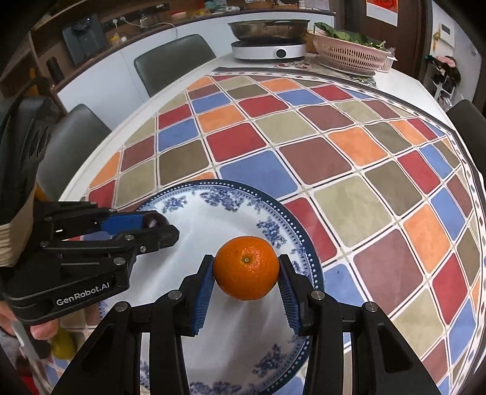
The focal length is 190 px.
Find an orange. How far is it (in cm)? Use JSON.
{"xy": [245, 265], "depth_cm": 9.4}
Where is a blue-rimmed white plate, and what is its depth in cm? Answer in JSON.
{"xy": [245, 350], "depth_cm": 11.3}
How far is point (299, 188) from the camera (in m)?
0.18
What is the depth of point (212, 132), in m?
0.26
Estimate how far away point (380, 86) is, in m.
0.32
